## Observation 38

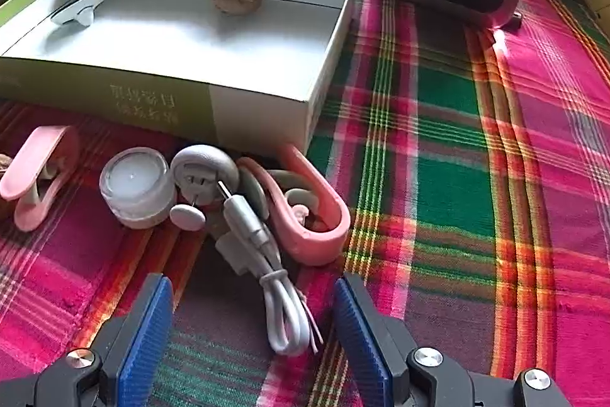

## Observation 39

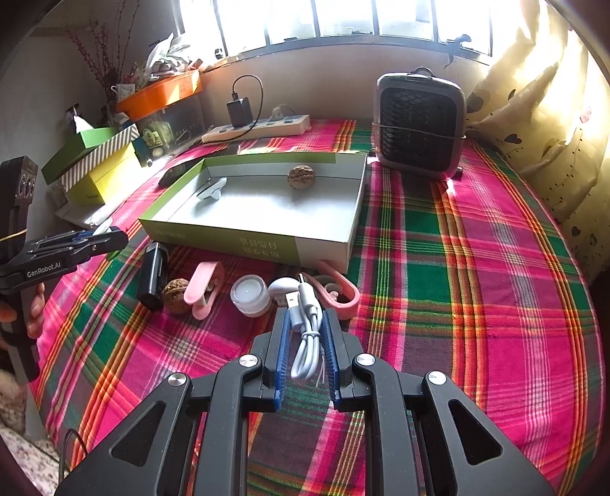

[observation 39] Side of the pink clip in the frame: left.
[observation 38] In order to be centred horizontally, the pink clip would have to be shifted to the right.
